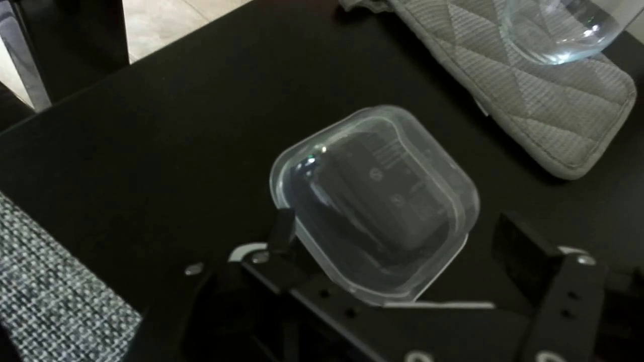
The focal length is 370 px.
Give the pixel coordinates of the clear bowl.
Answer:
(378,196)

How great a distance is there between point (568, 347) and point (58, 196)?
164 millimetres

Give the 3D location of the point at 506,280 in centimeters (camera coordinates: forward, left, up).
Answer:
(20.0, -9.8, -5.4)

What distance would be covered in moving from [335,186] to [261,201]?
0.114ft

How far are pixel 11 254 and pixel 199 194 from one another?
65 millimetres

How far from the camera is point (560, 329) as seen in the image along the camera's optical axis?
0.078 m

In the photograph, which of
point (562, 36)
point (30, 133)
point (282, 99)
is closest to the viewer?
point (30, 133)

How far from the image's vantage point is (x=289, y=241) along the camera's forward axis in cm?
13.0

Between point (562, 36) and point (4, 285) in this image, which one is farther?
point (562, 36)

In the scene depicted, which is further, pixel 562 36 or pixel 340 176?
pixel 562 36

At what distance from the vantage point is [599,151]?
0.911 feet

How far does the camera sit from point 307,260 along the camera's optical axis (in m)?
0.164

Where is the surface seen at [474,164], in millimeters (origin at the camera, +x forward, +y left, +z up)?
(234, -96, 11)

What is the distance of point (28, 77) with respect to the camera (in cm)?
39.3

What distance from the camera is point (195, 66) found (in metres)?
0.192

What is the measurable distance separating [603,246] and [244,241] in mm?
232

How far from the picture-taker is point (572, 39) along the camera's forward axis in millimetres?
295

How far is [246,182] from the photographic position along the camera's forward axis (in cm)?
17.0
